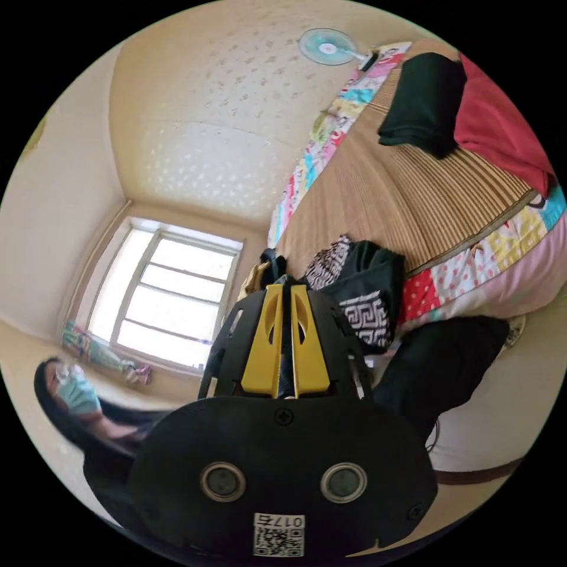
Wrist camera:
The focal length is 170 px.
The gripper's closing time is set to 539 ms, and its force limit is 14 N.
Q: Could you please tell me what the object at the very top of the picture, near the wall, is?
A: An electric fan
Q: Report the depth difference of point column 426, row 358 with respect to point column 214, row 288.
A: -207.0 centimetres.
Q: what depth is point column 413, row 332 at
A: 28.2 centimetres.
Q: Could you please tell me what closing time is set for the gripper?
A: The gripper's closing time is set to 539 ms.
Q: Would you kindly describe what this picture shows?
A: A gripper with yellow fingers is held near dark patterned clothing on a bed with a brown striped mat, in a room with a bright window and a person wearing a face mask.
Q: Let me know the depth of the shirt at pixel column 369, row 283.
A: 36.4 centimetres.
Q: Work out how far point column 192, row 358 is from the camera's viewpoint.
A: 182.9 centimetres.
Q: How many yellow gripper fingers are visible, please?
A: There are two yellow gripper fingers.
